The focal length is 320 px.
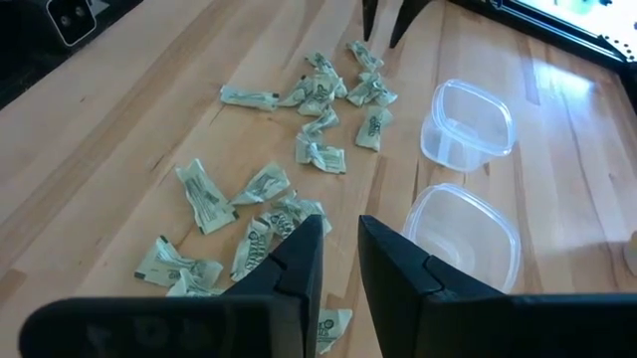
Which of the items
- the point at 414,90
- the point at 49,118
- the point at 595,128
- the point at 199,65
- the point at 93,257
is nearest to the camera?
the point at 93,257

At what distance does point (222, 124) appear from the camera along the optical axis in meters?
0.311

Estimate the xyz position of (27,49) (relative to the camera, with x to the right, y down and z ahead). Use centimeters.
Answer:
(-26.5, -11.7, 29.4)

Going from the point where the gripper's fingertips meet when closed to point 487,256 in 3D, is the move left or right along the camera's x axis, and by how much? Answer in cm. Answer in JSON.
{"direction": "right", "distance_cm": 13.5}

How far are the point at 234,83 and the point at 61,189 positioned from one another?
182 mm

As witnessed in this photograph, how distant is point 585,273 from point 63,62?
55.1 centimetres

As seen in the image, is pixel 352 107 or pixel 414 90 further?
pixel 414 90

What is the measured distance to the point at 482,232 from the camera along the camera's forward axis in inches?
10.73

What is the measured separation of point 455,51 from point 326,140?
0.974ft

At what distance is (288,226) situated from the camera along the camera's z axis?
0.260 meters

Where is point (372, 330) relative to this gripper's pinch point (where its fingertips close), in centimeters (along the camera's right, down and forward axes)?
(3.1, 9.7, 13.5)

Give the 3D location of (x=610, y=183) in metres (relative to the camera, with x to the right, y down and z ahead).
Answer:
(0.375, 0.008, 0.411)

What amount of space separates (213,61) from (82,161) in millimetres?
167

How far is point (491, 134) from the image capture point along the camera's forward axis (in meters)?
0.354

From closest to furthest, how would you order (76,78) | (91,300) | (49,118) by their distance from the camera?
(91,300) → (49,118) → (76,78)

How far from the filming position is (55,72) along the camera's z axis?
297mm

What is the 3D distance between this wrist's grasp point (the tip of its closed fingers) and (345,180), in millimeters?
204

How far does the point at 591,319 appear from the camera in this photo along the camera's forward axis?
3.7 centimetres

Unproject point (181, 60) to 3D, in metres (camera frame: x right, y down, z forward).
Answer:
(-0.144, -0.125, 0.343)

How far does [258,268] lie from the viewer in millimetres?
69

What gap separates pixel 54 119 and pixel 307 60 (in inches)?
10.20

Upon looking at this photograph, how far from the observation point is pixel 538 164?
0.397m

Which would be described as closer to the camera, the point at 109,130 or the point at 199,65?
the point at 109,130

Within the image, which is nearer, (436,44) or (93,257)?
(93,257)

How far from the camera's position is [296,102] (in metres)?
0.343

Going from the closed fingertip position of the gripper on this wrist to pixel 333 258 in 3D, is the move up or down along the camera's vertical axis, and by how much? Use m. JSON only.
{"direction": "down", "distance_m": 0.048}

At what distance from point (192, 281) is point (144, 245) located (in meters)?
0.050
